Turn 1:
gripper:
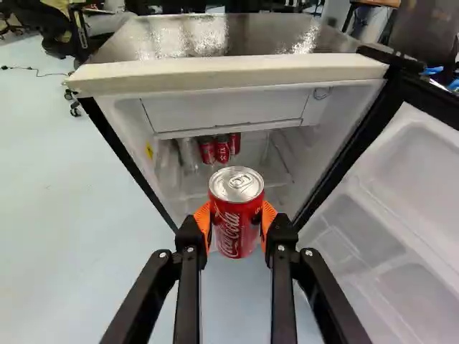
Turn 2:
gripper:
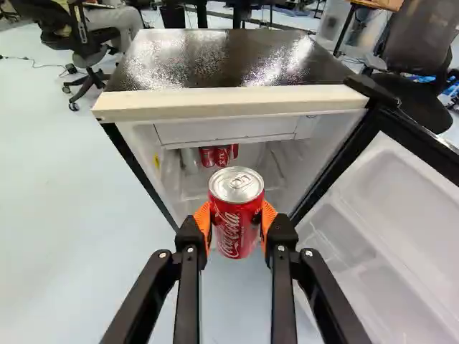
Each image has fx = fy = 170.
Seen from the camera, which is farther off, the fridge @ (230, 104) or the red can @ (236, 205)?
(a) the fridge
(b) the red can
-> a
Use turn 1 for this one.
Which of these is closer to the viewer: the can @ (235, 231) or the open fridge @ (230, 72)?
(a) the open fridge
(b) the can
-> b
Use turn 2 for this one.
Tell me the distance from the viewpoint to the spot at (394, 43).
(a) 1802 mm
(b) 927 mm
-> b
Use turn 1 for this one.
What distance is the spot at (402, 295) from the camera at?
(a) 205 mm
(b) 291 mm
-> b
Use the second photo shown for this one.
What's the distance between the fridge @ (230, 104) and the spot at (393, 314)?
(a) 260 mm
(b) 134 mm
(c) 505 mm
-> c
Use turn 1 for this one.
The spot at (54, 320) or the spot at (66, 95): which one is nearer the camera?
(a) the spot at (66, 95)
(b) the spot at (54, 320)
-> b
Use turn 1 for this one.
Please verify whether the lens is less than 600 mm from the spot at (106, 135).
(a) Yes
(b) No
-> a
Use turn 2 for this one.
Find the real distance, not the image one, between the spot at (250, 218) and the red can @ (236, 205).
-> 21 mm.
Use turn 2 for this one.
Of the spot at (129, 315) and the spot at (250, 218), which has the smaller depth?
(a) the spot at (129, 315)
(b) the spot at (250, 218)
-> a
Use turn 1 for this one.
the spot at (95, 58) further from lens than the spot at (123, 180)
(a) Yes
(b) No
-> b
